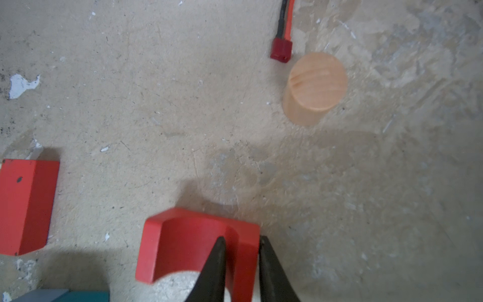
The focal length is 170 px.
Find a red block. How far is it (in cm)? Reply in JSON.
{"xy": [182, 233], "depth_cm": 10.1}
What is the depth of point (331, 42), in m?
0.12
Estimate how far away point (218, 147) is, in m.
0.12
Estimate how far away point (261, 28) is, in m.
0.13
